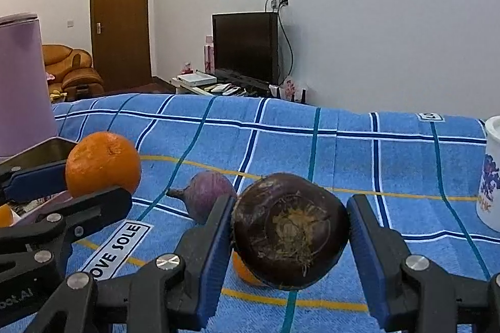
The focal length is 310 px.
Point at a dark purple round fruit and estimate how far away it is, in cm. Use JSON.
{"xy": [290, 237], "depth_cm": 9.7}
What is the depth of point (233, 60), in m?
2.163
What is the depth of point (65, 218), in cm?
10.7
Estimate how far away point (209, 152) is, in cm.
37.8
